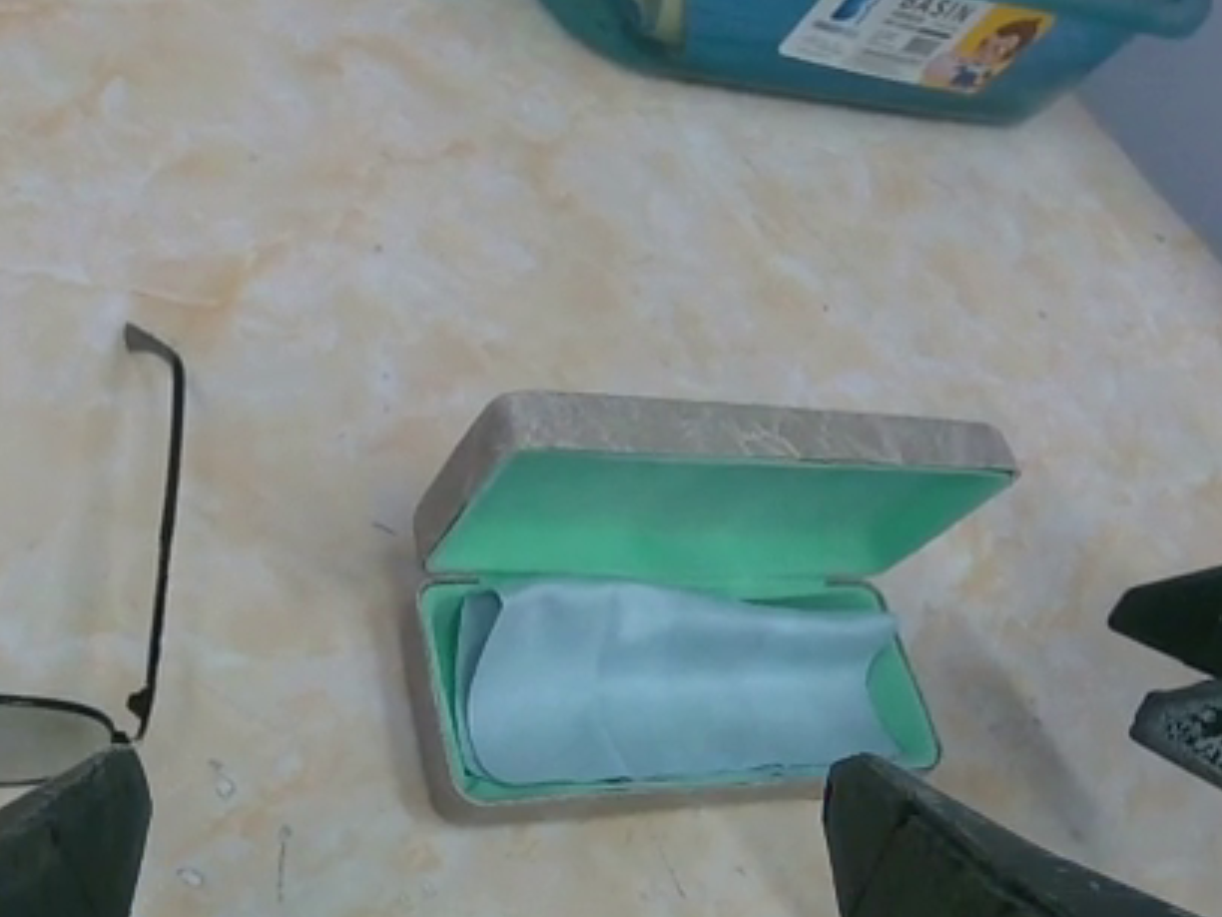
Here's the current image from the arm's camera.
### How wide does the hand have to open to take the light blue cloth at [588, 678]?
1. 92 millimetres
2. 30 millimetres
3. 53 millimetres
3

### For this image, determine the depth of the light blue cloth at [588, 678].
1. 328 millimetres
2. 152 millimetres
1

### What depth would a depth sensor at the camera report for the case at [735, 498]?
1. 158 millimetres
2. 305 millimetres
2

